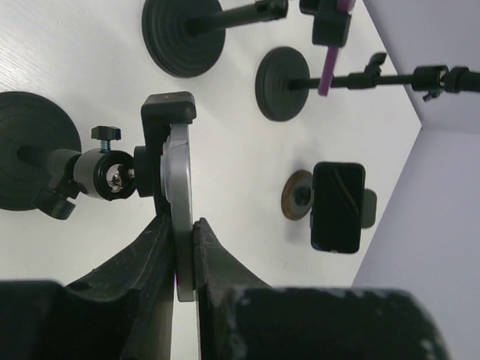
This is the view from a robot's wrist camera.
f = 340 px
| the dark phone at (339, 177) length estimate (centimetres) | 15 |
| the dark phone at (339, 177) or the black base plate at (12, 120) in front | black base plate |
| the dark phone at (339, 177) width across (centimetres) | 7 |
